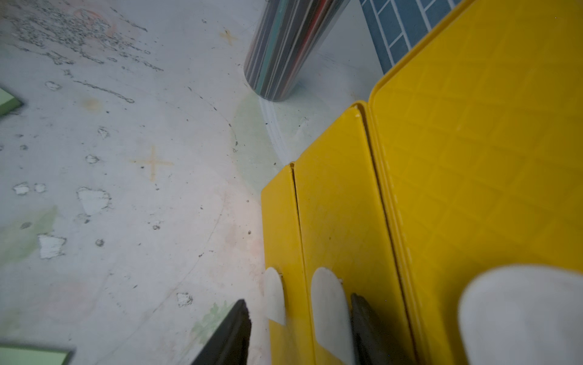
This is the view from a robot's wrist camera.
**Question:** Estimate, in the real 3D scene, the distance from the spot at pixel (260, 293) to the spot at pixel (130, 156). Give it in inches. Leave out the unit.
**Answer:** 6.5

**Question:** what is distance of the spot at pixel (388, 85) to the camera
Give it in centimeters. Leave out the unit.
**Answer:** 8.7

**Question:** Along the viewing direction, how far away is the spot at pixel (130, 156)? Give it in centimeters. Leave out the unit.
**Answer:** 18.1

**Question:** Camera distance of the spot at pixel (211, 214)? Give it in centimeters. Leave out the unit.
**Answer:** 20.0

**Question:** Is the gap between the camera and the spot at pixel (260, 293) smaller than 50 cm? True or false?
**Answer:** True.

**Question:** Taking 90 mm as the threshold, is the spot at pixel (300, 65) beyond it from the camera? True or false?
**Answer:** True.

